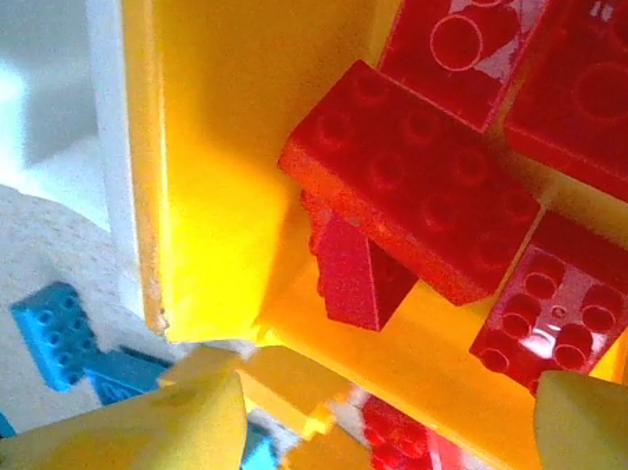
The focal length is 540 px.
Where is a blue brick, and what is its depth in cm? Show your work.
Location: (50, 317)
Edges: (38, 290), (80, 379)
Span in pixels = √((80 − 38)² + (379 − 290)²) = 98 px
True span ≈ 6.4 cm
Depth = focal length × true span / span in pixels = 540 × 6.4 / 98 = 35.3 cm
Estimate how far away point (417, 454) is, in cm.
19.8
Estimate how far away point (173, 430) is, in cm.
6.9
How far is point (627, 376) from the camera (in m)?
0.123
